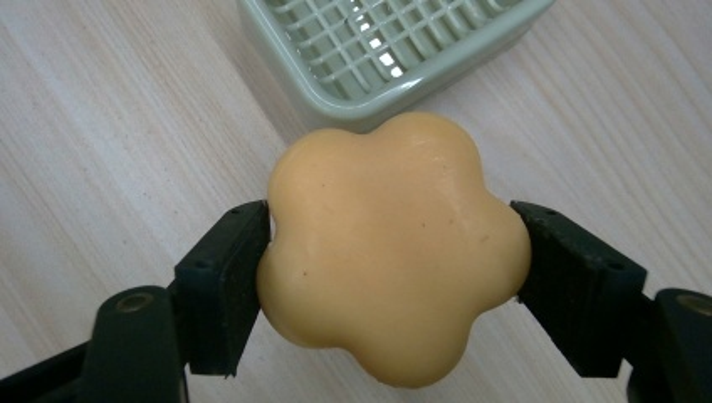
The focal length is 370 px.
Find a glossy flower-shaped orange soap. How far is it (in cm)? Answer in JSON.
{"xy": [397, 256], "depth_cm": 7.5}
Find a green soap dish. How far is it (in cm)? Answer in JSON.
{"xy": [365, 54], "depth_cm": 15.1}
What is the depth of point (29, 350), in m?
0.148
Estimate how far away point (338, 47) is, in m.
0.152
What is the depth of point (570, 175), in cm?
17.4
